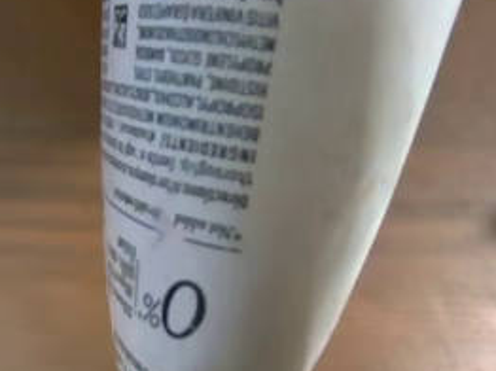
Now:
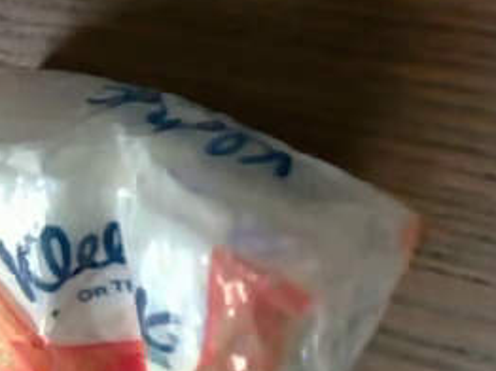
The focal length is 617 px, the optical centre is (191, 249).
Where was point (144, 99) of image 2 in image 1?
out of view
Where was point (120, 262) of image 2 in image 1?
out of view
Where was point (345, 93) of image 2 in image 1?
out of view
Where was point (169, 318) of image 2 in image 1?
out of view
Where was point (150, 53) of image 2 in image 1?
out of view
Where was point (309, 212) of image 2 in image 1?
out of view
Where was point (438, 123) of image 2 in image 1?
out of view
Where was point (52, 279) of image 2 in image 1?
out of view
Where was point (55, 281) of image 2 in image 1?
out of view
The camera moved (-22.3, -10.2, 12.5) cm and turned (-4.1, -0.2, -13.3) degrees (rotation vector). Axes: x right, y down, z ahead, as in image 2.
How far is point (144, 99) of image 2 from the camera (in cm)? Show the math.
Same point in image 1: out of view, so can't triangulate
Estimated depth ≈ 6.9 cm
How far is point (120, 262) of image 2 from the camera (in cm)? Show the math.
Same point in image 1: out of view, so can't triangulate
Estimated depth ≈ 6.8 cm
